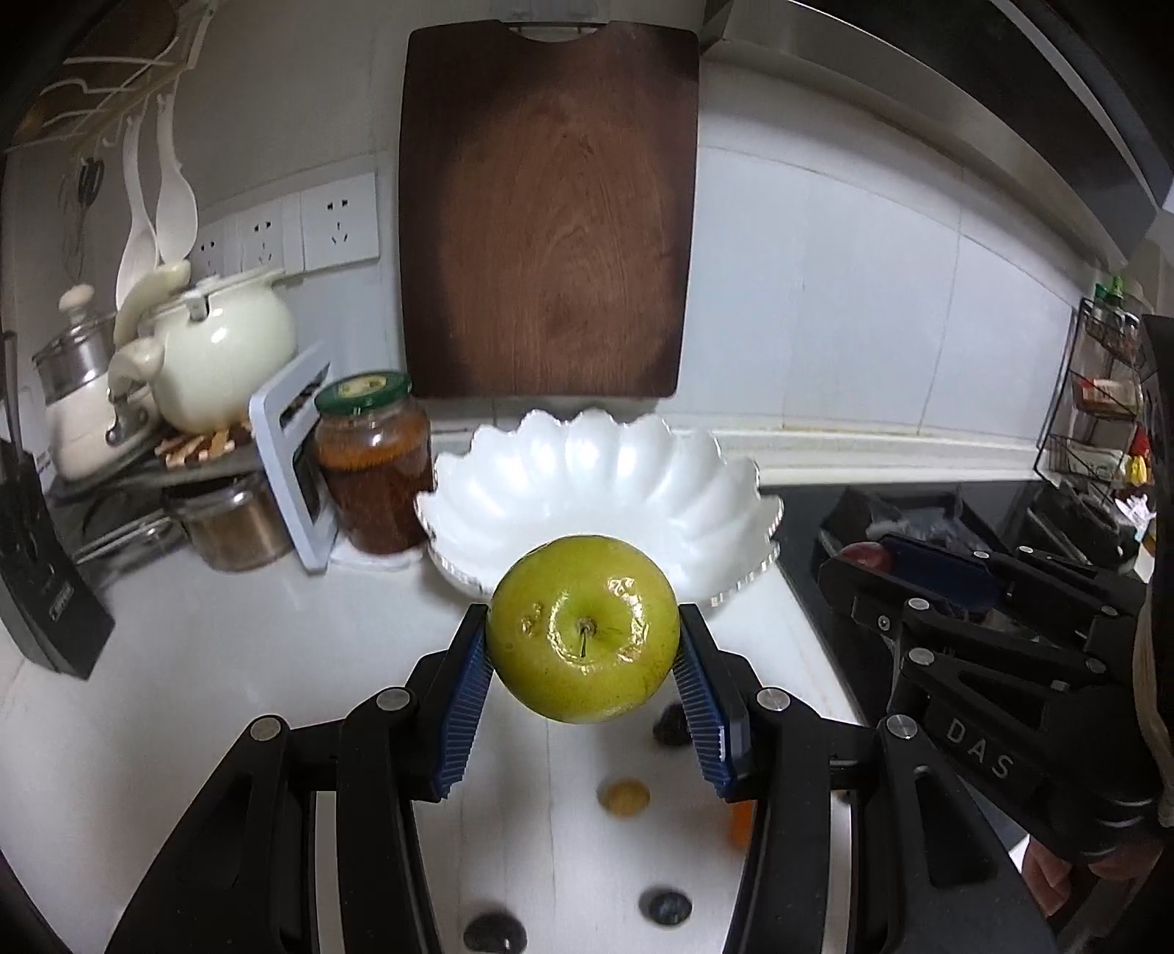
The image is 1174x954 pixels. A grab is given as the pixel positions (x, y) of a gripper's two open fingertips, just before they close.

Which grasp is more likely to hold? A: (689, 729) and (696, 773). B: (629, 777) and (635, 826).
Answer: B

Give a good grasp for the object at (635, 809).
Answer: [[589, 789], [666, 811]]

